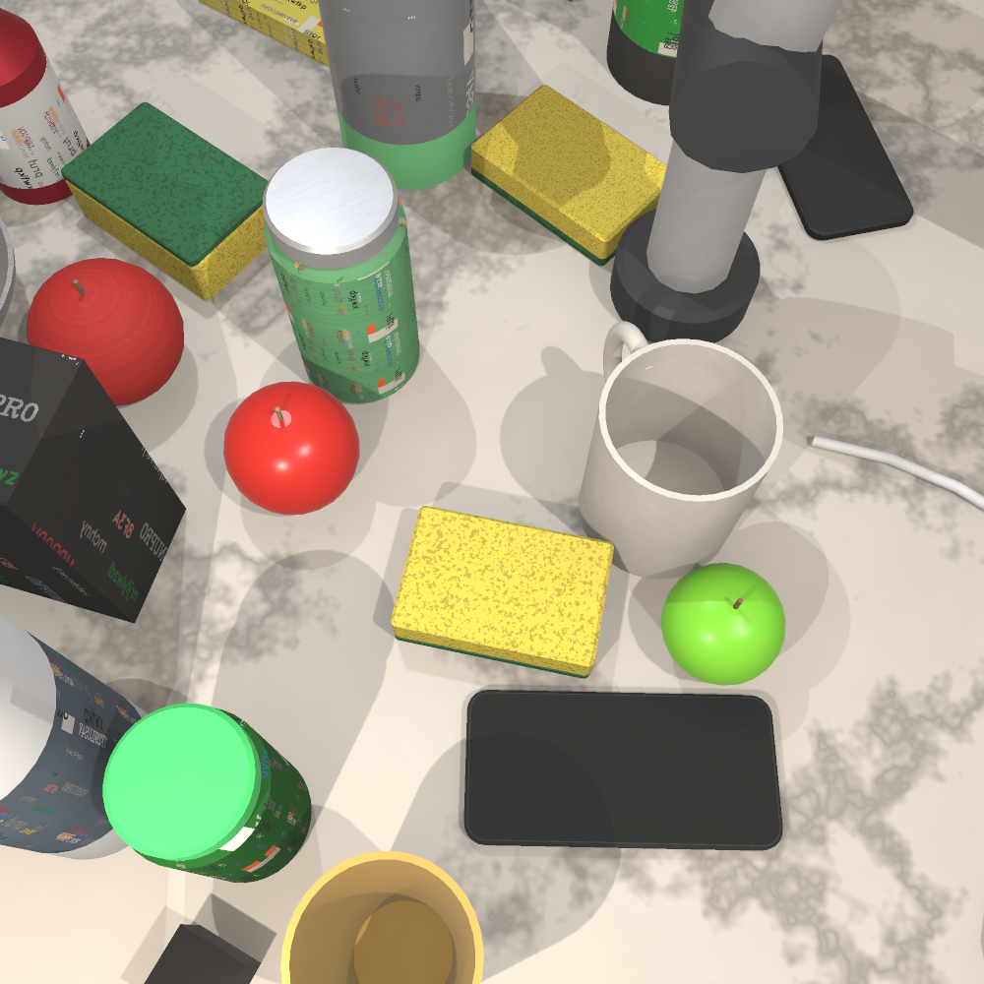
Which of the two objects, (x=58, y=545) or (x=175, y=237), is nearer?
(x=58, y=545)

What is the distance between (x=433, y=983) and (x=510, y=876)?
0.058m

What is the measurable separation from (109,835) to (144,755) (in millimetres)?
104

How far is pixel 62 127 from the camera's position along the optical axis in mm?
604

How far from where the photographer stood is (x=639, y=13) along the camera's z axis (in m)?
0.624

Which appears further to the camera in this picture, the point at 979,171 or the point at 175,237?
the point at 979,171

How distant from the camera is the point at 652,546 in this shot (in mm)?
497

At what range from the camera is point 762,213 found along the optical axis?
0.639m

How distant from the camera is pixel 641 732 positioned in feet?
1.628

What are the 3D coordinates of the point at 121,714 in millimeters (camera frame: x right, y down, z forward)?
(-159, 96, 431)

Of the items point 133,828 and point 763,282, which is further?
point 763,282

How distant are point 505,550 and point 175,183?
299mm

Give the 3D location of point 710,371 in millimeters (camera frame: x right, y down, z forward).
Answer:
(107, -59, 491)

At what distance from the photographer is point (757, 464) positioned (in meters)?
0.489

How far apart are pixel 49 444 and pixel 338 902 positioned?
21.8cm

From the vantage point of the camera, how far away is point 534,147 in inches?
24.61

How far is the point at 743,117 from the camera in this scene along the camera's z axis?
0.436 metres

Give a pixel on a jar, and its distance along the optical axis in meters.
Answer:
[344,271], 0.467 meters
